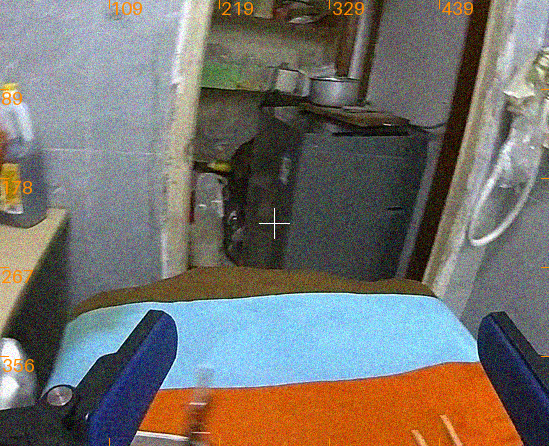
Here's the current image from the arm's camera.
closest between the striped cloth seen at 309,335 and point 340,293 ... The striped cloth seen at 309,335
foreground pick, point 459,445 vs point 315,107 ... Point 459,445
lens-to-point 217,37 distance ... 185 centimetres
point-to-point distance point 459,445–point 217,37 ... 201 centimetres
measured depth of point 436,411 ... 37 centimetres
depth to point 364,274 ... 145 centimetres
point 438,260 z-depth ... 102 centimetres
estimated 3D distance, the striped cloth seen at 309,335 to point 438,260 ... 70 centimetres
